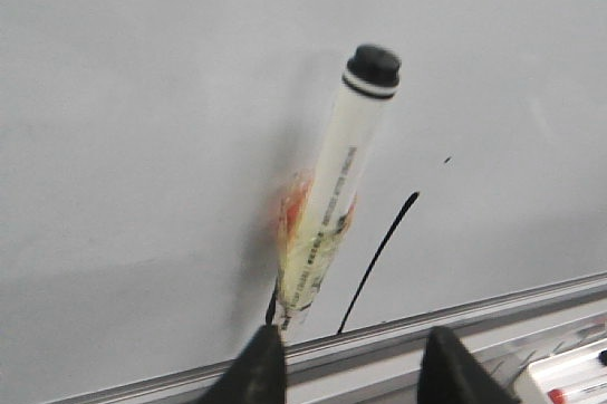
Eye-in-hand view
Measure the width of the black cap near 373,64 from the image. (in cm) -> It measures about 1.3 cm.
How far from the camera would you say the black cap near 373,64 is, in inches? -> Somewhere near 5.8 in.
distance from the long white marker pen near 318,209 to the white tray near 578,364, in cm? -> They're about 45.9 cm apart.
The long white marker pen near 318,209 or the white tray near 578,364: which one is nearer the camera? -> Going with the long white marker pen.
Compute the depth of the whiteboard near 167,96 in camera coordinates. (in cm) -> Maybe 14.7 cm.
